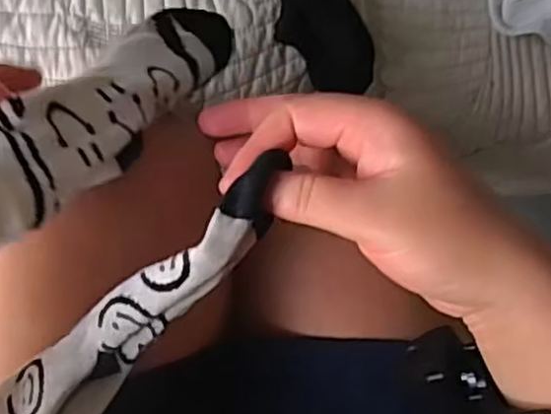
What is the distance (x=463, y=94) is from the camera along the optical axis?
1.684 feet

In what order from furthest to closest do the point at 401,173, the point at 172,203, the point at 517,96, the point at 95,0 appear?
the point at 517,96, the point at 95,0, the point at 172,203, the point at 401,173

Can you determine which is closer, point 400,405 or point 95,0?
point 400,405

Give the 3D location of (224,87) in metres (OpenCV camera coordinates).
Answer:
(-0.035, -0.077, 0.469)

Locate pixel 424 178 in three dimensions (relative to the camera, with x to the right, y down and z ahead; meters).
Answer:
(0.058, -0.010, 0.290)

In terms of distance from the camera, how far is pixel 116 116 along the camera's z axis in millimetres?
333

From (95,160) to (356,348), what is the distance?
0.19m

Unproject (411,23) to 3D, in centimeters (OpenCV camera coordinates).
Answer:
(8.8, -12.0, 49.5)

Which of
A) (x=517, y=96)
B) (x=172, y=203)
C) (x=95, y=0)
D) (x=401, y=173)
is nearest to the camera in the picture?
(x=401, y=173)

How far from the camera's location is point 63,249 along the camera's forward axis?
13.79 inches

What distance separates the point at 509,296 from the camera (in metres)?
0.29

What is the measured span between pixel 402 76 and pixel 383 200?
225 mm

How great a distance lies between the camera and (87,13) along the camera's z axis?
44.1 centimetres

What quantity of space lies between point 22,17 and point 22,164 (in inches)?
6.87

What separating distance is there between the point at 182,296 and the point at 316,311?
0.413ft

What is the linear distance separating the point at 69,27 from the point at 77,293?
0.590 ft

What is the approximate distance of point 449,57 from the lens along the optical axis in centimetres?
50.4

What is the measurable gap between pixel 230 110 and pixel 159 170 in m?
0.05

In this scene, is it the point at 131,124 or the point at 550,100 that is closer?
the point at 131,124

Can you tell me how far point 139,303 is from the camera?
31.0 cm

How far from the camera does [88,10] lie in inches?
17.40

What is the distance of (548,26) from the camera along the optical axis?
50.0cm

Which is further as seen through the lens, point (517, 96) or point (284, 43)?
point (517, 96)
